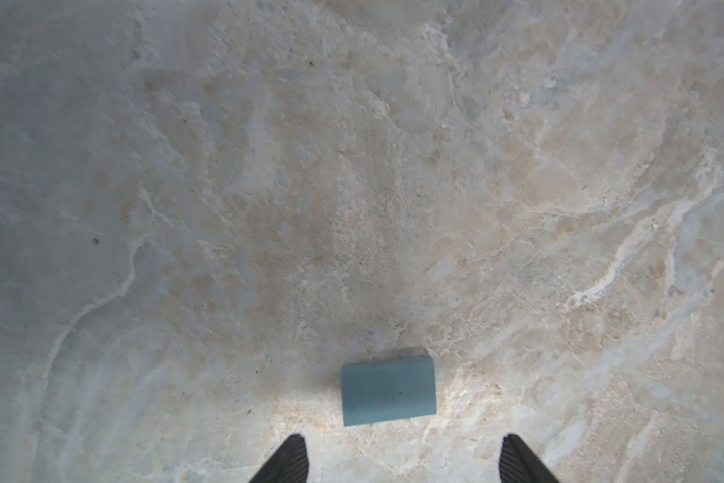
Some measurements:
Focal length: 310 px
The estimated depth of the blue eraser at (389, 389) from the camera is 14.3 centimetres.
Taken left-right from the claw, the blue eraser at (389, 389) is located 0.8 centimetres left.
